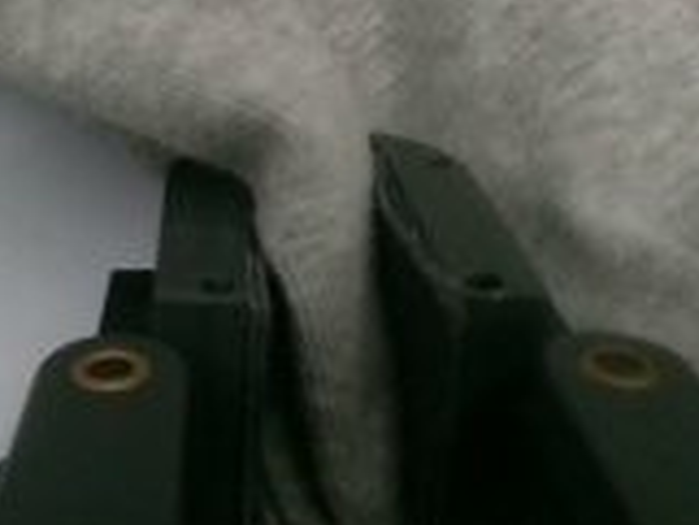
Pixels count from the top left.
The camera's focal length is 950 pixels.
So how far away from us is pixel 54,219 in this picture?
Roughly 110mm.
So how far away from us is pixel 58,323 in this picture?
Roughly 107mm.
So how far away from us is pixel 388,141 in this picture?
Roughly 91mm.
So how far away from us is pixel 249,32 in this picture?
Roughly 86mm.
So how far away from us is pixel 670,101 in this picture?
Roughly 103mm.
So how far away from us is pixel 445,236 in this picture?
Roughly 77mm.
What distance is pixel 440,171 from the camera at?
Roughly 87mm.
